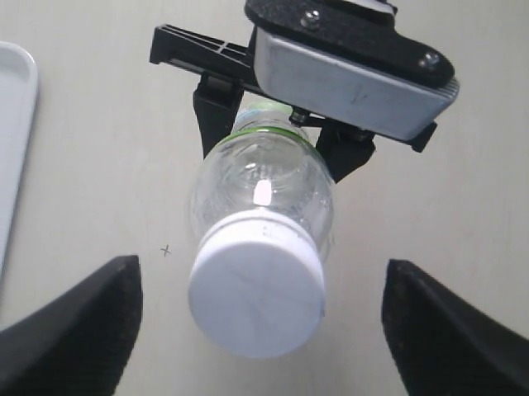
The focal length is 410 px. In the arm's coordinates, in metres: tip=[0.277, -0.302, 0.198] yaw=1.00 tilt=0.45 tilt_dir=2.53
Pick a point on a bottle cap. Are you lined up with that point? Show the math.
Bottle cap: at (258, 285)
Spot straight below the gripper: (268, 287)
Error right in the picture ≈ -0.003 m
Error up in the picture ≈ 0.001 m
Picture right, in the arm's axes = (cos(yaw), sin(yaw)) = (cos(1.00), sin(1.00)) = (0.540, 0.841)
Picture up, in the arm's axes = (-sin(yaw), cos(yaw)) = (-0.841, 0.540)
Move = error right * picture right + error up * picture up = -0.003 * (0.540, 0.841) + 0.001 * (-0.841, 0.540) = (-0.002, -0.002) m
New position = tip + move = (0.277, -0.302) + (-0.002, -0.002) = (0.275, -0.304) m
Length of the move = sqrt((-0.002)^2 + (-0.002)^2) = 0.003 m
Lined up (within 0.02 m)? 0.003 < 0.02, so yes
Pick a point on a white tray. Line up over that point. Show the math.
White tray: at (19, 77)
Spot straight below the gripper: (268, 287)
Error right in the picture ≈ -0.204 m
Error up in the picture ≈ 0.138 m
Picture right, in the arm's axes = (cos(yaw), sin(yaw)) = (cos(1.00), sin(1.00)) = (0.540, 0.841)
Picture up, in the arm's axes = (-sin(yaw), cos(yaw)) = (-0.841, 0.540)
Move = error right * picture right + error up * picture up = -0.204 * (0.540, 0.841) + 0.138 * (-0.841, 0.540) = (-0.226, -0.097) m
New position = tip + move = (0.277, -0.302) + (-0.226, -0.097) = (0.051, -0.399) m
Length of the move = sqrt((-0.226)^2 + (-0.097)^2) = 0.246 m
Lined up already (within 0.02 m)? 0.246 >= 0.02, so no
